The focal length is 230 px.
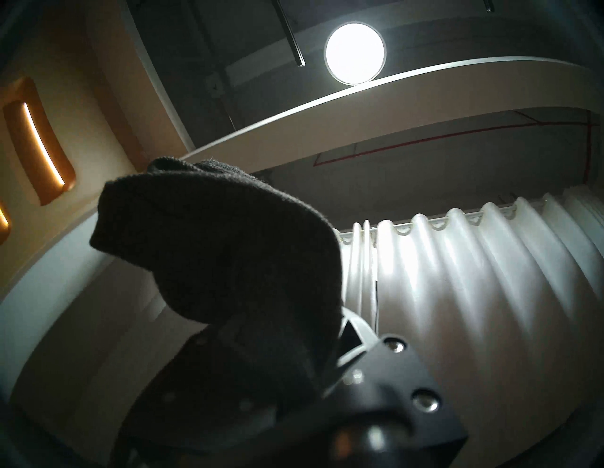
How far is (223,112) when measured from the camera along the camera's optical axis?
136.78 inches

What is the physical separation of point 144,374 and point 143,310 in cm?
78.0

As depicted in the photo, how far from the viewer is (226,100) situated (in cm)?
334.1

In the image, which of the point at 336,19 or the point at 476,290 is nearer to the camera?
the point at 476,290

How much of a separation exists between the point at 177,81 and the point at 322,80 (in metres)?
1.938

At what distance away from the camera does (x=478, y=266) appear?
42.93 inches

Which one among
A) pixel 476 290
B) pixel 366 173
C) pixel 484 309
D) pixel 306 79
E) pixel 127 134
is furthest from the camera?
pixel 366 173

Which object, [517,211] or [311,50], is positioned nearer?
[517,211]

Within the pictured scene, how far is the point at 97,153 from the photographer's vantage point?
4.569 ft

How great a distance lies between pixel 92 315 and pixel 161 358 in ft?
2.383

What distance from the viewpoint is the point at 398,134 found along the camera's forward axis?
10.822 feet

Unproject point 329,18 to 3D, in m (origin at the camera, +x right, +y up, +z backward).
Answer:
(0.389, 2.716, -2.482)

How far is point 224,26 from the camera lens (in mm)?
2673

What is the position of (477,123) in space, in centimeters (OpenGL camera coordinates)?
(264.5, 161.8, -293.7)

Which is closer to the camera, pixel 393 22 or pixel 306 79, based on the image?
pixel 393 22

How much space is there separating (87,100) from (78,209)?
811 millimetres

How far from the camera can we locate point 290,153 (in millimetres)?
1135

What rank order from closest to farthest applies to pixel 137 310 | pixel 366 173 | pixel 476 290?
pixel 476 290 → pixel 137 310 → pixel 366 173

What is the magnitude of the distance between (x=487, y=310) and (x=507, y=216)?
32.29 inches

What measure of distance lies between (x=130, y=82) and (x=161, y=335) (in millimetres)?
1861

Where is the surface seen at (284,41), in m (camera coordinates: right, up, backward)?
(-0.176, 2.460, -2.657)

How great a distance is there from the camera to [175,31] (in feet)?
8.561

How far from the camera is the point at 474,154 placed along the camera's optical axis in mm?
3212
